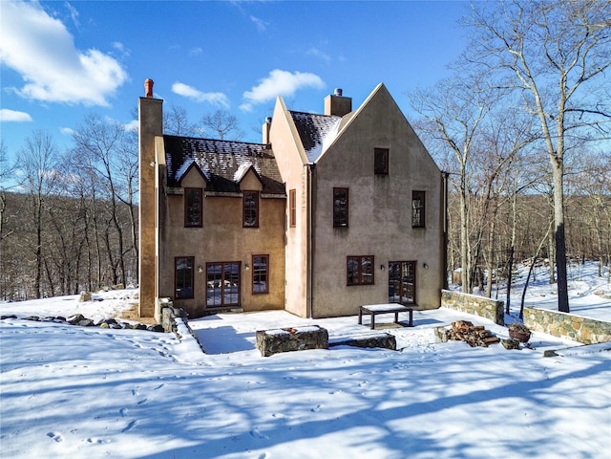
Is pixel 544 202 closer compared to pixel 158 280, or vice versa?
pixel 158 280

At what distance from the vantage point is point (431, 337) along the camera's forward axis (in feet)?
38.9

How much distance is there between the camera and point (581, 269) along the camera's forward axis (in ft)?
126

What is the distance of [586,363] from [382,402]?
16.9 ft

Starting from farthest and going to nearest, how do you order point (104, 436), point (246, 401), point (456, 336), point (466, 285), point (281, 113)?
point (466, 285) > point (281, 113) > point (456, 336) > point (246, 401) > point (104, 436)

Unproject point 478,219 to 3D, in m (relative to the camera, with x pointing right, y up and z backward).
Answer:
(14.33, 0.83, -30.11)

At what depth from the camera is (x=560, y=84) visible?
53.5 feet

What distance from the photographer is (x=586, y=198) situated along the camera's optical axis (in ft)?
127

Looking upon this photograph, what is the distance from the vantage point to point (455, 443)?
4.43 metres

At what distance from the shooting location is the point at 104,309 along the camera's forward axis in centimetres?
1623

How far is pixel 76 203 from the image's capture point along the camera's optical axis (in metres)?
31.8

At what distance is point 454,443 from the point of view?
443 cm

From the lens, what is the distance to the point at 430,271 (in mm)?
16359

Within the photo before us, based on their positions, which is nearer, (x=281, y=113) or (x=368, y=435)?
(x=368, y=435)

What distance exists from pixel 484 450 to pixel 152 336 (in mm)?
8608

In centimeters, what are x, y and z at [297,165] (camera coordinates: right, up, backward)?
(-34, 268, -1539)

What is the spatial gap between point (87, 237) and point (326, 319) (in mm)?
24875

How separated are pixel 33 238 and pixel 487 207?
34.8 meters

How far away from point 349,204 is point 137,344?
30.6 feet

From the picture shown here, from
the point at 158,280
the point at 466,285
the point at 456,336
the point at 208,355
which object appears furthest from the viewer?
the point at 466,285

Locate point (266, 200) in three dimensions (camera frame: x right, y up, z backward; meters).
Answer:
(-1.73, 1.30, -16.31)

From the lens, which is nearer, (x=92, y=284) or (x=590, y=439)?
(x=590, y=439)

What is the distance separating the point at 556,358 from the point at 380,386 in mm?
4735
